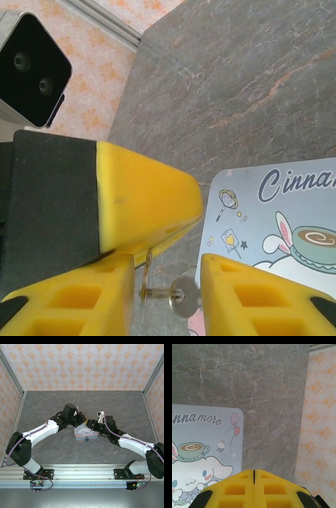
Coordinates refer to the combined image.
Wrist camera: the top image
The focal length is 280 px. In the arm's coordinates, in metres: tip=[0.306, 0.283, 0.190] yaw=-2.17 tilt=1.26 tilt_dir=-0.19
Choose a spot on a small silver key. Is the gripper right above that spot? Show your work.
Small silver key: at (184, 298)
Going straight down, the gripper lands at: (168, 267)
Gap right in the picture ≈ -0.006 m (measured in the arm's xy plane; from this camera angle, the point appears right of the landing spot)
Gap up in the picture ≈ -0.008 m
Picture right, in the arm's axes = (cos(yaw), sin(yaw)) = (cos(-2.17), sin(-2.17)) = (-0.564, -0.826)
Picture up, in the arm's axes = (-sin(yaw), cos(yaw)) = (0.826, -0.564)
Move = gap right * picture right + gap up * picture up = -0.006 * (-0.564, -0.826) + (-0.008) * (0.826, -0.564) = (-0.003, 0.009) m
New position = tip + move = (0.306, 0.283) + (-0.003, 0.009) = (0.303, 0.292) m
Distance to move = sqrt((-0.003)^2 + 0.009^2) = 0.009 m
Lined up (within 0.02 m)? 0.009 < 0.02, so yes
